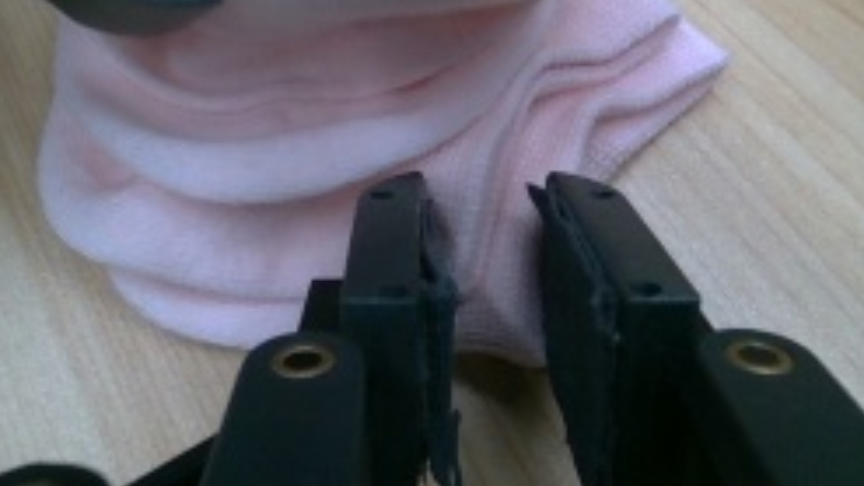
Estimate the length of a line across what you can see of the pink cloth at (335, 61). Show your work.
Actual size ≈ 10.3 cm
Edge pixels: (56, 45), (713, 84)
Size in the image = √((713 - 56)² + (84 - 45)²) = 658 px
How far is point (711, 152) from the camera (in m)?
0.12
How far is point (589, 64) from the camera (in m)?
0.11
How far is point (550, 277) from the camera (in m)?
0.09
